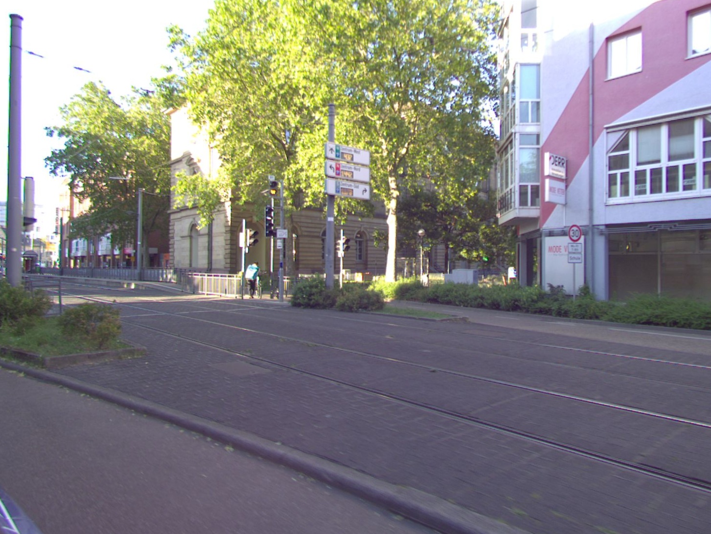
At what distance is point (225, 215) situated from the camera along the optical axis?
38.4m

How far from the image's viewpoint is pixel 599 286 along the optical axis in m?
16.7

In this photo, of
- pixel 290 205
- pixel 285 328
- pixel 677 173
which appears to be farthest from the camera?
pixel 290 205

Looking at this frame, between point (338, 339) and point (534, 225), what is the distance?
1212 cm

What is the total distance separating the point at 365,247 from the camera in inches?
1890

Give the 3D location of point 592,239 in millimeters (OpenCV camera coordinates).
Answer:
(8385, -933, 16838)

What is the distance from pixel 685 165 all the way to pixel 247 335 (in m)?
14.1

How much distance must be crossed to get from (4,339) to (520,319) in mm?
14684

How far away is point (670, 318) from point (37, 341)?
1521cm

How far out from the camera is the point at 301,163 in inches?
1018

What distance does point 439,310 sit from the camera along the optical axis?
20795 millimetres

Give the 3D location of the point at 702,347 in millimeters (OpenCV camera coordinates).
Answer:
(8118, 1816, 11016)

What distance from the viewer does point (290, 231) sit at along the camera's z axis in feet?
103

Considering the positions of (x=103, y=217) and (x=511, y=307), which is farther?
(x=103, y=217)

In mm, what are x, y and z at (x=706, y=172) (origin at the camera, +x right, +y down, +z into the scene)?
(10895, -2851, 14514)

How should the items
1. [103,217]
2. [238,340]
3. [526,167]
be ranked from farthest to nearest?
[103,217]
[526,167]
[238,340]

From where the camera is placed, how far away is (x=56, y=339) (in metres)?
9.95

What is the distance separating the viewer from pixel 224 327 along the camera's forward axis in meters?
12.7

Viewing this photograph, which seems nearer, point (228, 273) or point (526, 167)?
point (526, 167)

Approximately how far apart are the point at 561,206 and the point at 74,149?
4717 centimetres

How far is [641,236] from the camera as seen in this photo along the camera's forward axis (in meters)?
18.3

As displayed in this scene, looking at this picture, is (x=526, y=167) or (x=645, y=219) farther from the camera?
(x=526, y=167)

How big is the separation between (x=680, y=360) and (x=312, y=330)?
305 inches
